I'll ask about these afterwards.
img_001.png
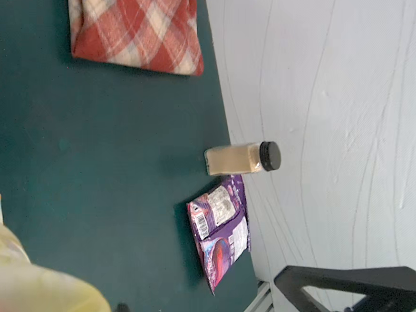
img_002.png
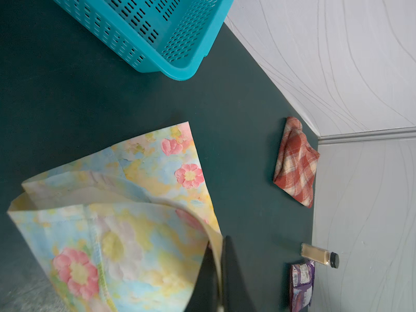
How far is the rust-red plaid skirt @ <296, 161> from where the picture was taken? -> 502 mm.
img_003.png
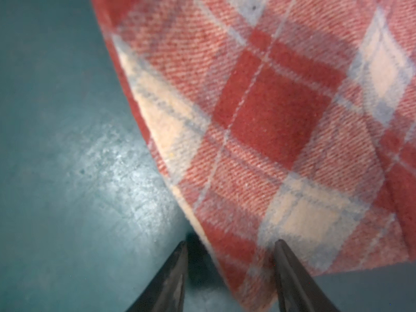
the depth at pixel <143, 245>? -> 104 mm.
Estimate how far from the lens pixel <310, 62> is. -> 85 mm.
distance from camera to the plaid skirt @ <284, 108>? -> 88 mm.
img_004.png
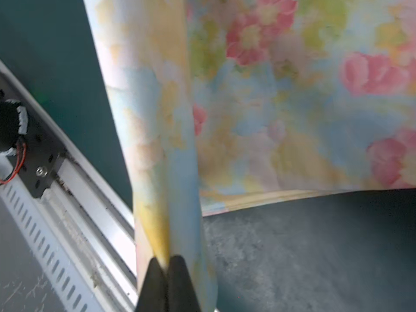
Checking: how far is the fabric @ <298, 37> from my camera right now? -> 231 mm.
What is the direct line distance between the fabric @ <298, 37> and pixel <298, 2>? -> 26 mm.
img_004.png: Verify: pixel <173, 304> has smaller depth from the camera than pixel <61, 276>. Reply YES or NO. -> YES.
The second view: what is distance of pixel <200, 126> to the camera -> 346 mm.
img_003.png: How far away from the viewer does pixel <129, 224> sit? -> 103 mm.
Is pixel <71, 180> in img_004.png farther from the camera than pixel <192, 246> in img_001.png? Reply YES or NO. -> NO.
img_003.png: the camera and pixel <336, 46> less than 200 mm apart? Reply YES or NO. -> YES.
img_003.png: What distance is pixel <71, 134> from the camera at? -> 100 mm.
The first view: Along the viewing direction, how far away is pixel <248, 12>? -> 610 mm.
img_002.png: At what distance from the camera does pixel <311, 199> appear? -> 600 mm.
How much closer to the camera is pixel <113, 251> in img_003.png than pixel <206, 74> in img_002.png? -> 258 mm.
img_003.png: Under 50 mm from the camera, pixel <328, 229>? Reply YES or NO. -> NO.
